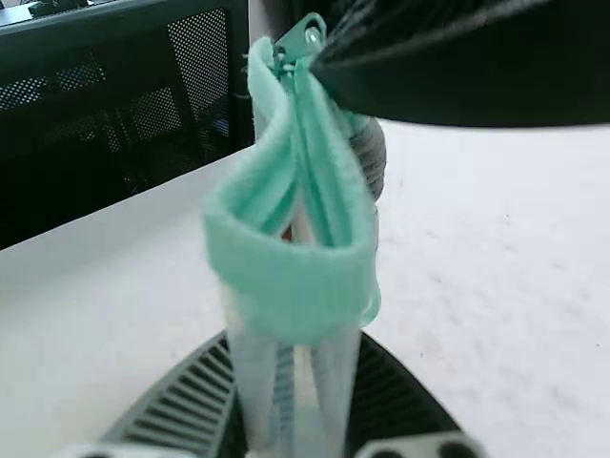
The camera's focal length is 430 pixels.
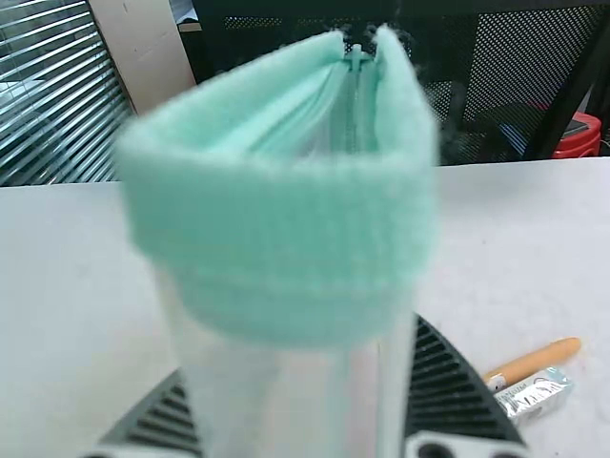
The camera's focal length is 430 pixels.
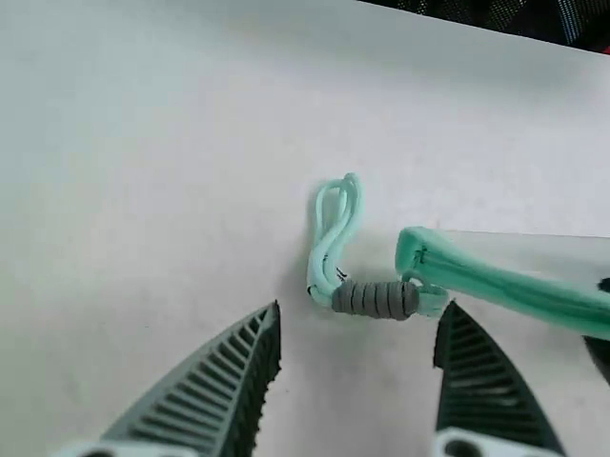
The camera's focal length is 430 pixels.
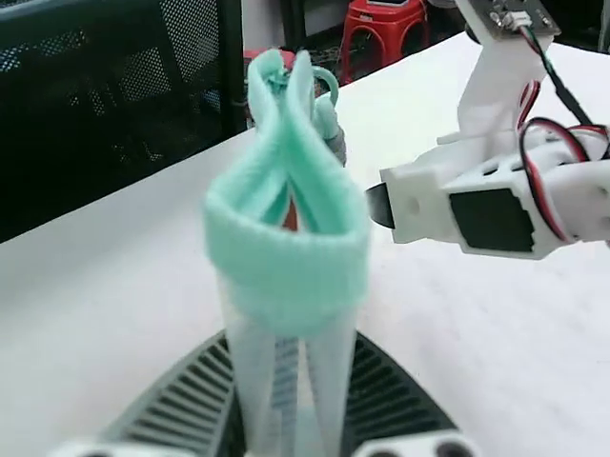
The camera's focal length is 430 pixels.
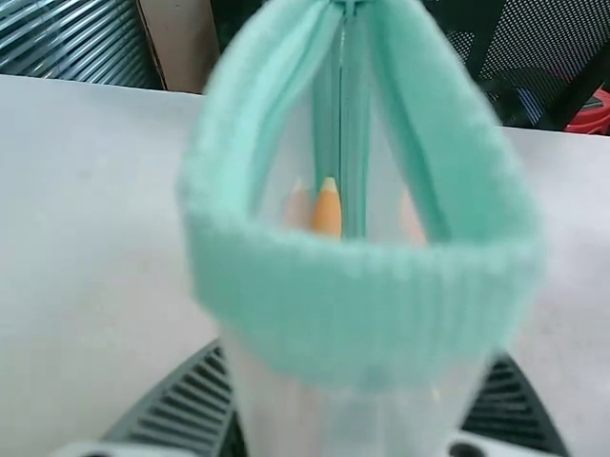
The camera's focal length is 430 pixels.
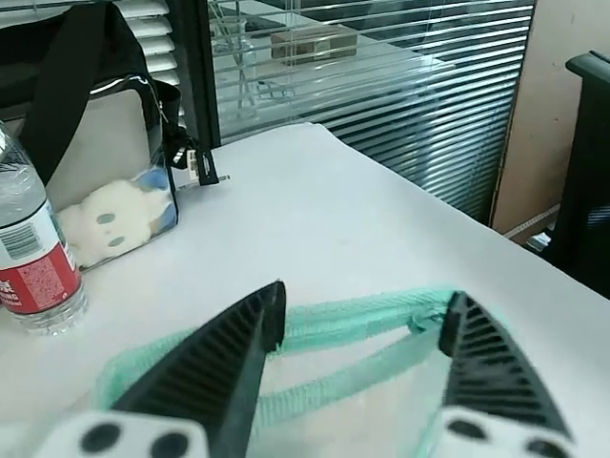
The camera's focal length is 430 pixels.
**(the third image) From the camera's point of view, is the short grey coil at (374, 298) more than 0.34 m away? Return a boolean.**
False

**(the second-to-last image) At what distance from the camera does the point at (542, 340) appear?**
0.260 m

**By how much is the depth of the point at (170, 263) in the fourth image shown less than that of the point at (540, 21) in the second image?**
0.221 m

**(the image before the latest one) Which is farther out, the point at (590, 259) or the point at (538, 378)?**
The point at (590, 259)

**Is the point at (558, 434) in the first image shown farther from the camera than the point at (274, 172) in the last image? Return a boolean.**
False

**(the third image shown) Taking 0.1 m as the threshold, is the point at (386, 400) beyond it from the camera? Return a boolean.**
True

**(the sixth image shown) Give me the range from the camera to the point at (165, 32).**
0.536 m

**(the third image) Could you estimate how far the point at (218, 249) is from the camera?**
0.212 m

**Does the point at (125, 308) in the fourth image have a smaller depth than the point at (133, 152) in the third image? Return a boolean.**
False

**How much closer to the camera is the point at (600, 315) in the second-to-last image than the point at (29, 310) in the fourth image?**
0.061 m

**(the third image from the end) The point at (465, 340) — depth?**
0.278 m

